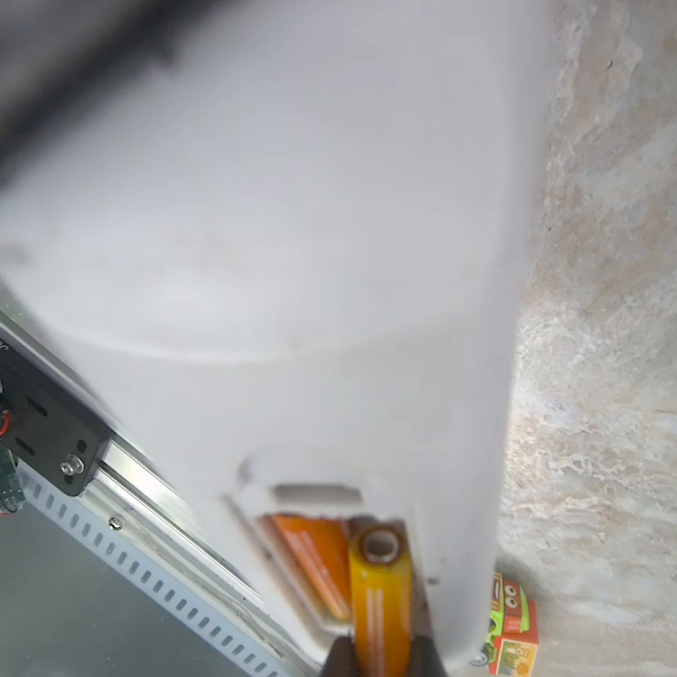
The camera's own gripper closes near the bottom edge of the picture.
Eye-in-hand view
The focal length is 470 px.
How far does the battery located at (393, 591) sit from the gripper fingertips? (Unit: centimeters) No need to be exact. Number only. 3
